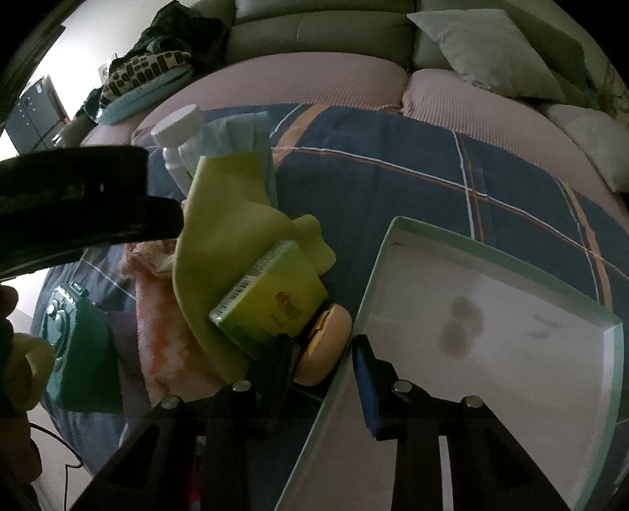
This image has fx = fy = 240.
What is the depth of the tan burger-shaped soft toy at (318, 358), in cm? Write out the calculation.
Actual size ≈ 4.8 cm
Opposite edges: (306, 386), (343, 307)
Size in the image = √((343 − 306)² + (386 − 307)²) = 87 px
Depth = focal length × actual size / size in the image = 240 × 4.8 / 87 = 13.2 cm
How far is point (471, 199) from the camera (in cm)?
19.7
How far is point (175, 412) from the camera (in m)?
0.06
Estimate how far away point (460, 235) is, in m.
0.14
